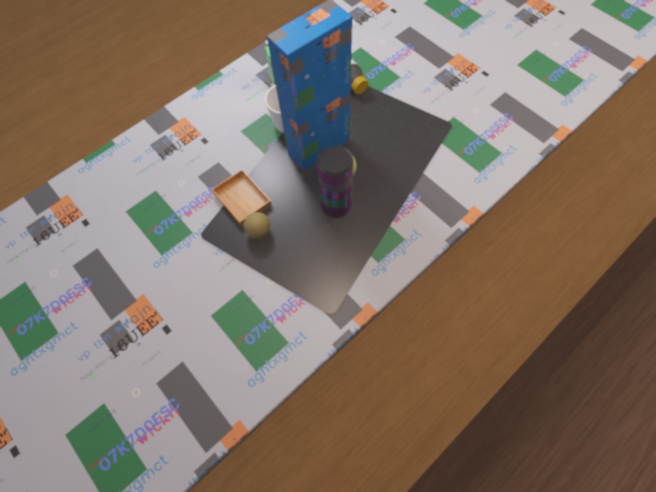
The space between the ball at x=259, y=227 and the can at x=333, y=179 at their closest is 0.090m.
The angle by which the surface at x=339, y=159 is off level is 0 deg.
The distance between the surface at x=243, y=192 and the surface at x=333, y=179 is 0.206m.
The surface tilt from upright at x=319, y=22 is 90 deg.
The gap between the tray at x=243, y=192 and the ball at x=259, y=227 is 0.006m.
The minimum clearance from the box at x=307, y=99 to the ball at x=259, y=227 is 0.116m.
